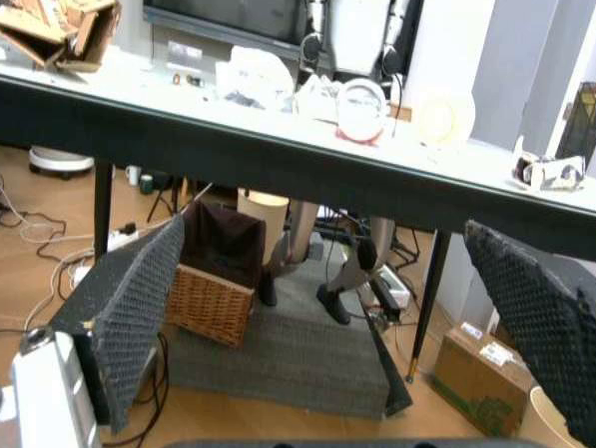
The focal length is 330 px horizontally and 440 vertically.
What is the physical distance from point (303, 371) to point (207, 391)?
1.100 feet

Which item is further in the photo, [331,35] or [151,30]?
[151,30]

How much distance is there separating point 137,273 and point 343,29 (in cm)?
113.4

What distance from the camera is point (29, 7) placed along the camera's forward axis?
380mm

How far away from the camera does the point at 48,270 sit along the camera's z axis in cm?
140.2

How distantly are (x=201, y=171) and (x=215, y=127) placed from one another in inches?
1.46

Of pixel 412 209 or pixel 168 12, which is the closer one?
pixel 412 209

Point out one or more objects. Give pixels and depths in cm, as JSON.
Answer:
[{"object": "wicker basket", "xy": [210, 302], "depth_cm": 107.9}]

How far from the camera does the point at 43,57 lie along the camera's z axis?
12.33 inches

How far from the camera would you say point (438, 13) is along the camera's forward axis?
8.353 ft

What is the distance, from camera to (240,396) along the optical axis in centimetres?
111.1

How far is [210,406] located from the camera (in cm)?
105.8

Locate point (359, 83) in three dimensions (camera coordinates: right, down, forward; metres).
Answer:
(0.070, -0.118, 0.366)

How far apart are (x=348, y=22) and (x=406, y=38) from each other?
1633 mm

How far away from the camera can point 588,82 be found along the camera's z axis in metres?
1.166

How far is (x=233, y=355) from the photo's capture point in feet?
3.594

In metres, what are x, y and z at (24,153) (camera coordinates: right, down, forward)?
(-2.107, -0.406, 2.410)

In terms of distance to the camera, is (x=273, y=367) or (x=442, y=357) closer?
(x=273, y=367)
